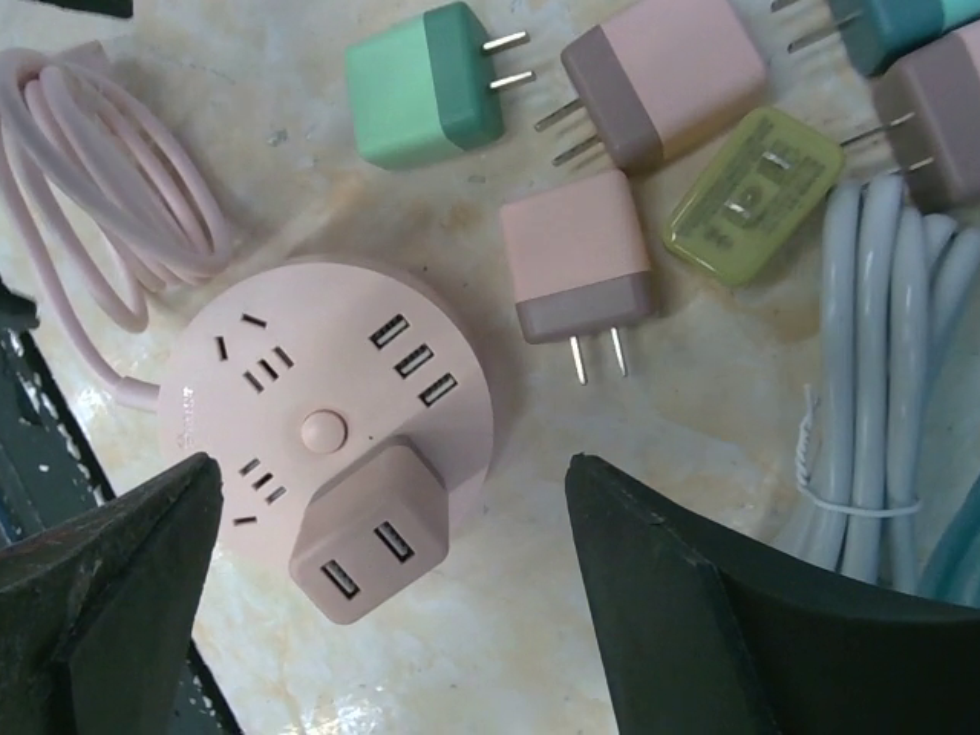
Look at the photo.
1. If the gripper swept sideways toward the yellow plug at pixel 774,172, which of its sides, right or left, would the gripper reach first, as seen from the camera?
left
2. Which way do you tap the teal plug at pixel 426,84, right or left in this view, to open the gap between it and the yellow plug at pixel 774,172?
left
